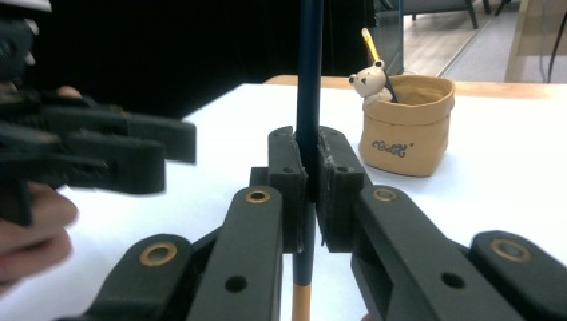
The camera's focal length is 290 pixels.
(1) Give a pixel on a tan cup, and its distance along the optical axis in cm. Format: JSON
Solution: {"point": [404, 127], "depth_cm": 25.0}
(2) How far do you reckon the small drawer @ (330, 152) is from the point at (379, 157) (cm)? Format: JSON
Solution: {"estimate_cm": null}
